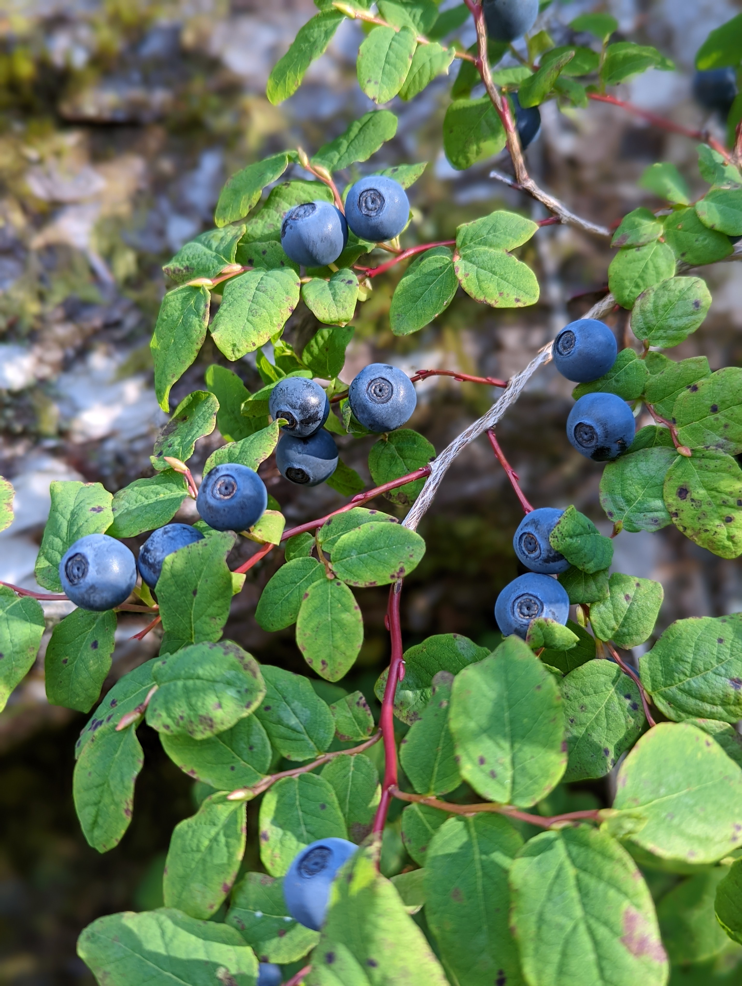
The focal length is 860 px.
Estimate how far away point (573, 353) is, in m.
0.123
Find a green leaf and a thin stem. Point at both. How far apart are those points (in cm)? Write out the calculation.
Green leaf: pixel (508, 726), depth ≈ 8.8 cm
Thin stem: pixel (500, 810), depth ≈ 8.9 cm
Gap in the image plane ≈ 0.9 cm
Depth gap = 8.9 − 8.8 = 0.1 cm
Straight-line distance = √(gap in the image plane² + depth gap²) = √(0.9² + 0.1²) = 0.9 cm
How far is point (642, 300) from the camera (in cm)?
12.5
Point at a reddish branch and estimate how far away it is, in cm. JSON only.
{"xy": [509, 471], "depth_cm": 12.9}
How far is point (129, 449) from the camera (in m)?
0.193
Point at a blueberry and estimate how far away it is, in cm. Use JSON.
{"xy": [314, 880], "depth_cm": 8.9}
